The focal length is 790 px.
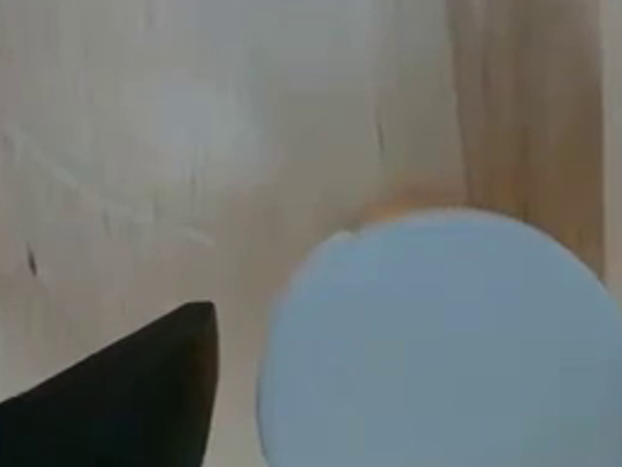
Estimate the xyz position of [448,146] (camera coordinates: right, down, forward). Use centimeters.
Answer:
(2.7, -1.7, 15.1)

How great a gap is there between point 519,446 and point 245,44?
0.10 m

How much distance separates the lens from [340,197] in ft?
0.51

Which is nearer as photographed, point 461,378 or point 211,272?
point 461,378

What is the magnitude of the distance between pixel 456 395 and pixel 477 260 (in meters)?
0.02

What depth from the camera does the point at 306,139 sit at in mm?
153

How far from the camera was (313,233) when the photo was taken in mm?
156

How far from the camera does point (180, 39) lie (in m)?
0.15

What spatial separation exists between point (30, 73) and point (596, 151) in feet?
0.37

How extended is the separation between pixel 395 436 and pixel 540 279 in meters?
0.02

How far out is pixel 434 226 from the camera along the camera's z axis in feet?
0.28

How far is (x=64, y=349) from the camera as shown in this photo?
0.540 feet

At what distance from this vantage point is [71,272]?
0.532 ft

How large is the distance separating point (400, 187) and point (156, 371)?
0.259ft

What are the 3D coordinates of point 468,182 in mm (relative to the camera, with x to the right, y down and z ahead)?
(31, -10, 151)

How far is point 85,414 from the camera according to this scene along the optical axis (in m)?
0.07

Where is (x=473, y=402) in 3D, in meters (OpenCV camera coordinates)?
(0.019, 0.019, 0.089)

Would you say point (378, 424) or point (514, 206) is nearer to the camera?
point (378, 424)

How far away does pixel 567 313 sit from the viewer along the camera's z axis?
8.6cm

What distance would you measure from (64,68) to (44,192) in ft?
0.08

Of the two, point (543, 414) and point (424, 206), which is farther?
point (424, 206)
